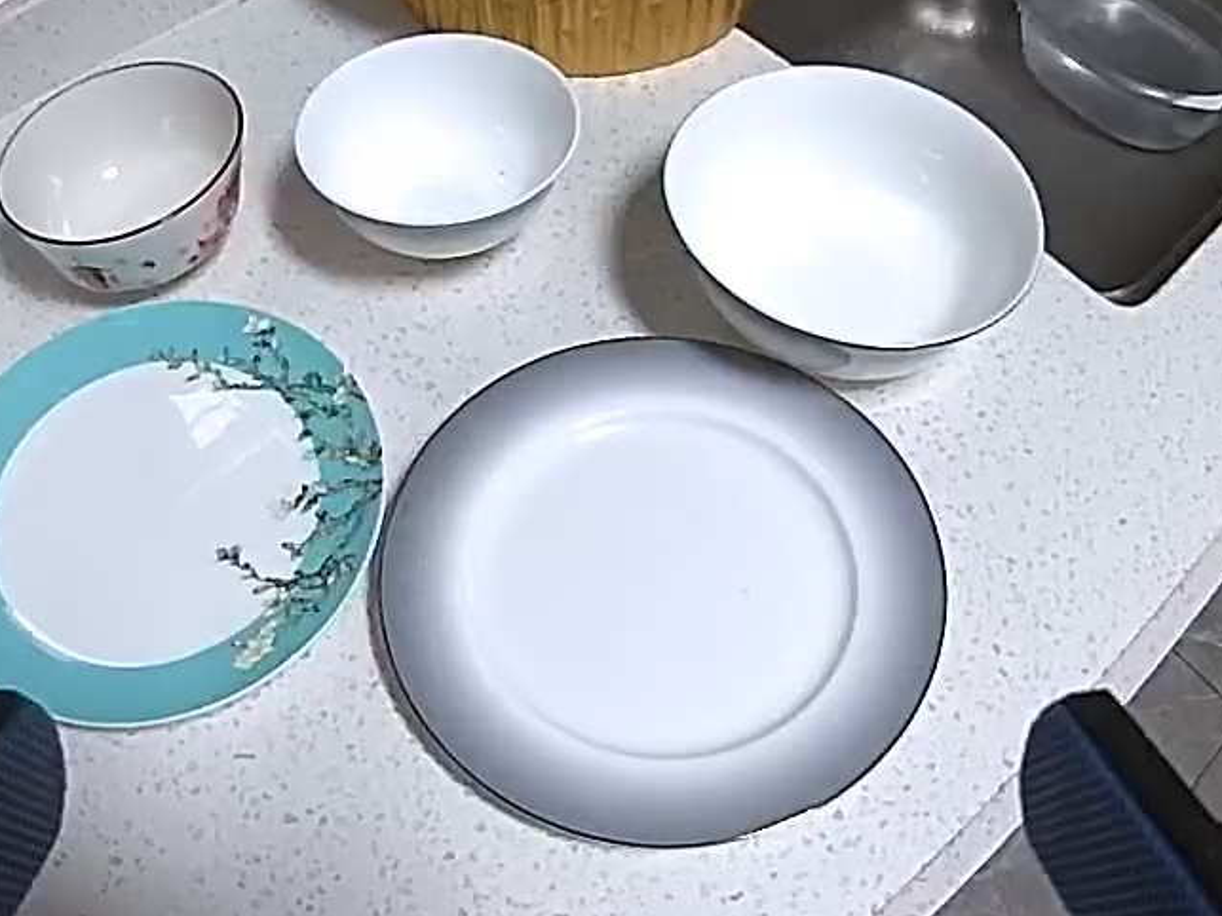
> How wide is the plate seen at <654, 572> from the gripper's point of view, in m? Use a full sentence.
In reality, the plate seen at <654, 572> is 0.198 metres wide.
> Give me the range from the camera to the plate seen at <654, 572>. (in m) Use a full sentence.
As far as I can tell, the plate seen at <654, 572> is 0.399 metres from the camera.
> Depth to the small white bowl seen at <856, 221>, please. (in m) Use a full sentence.
The small white bowl seen at <856, 221> lies at roughly 0.499 metres from the camera.
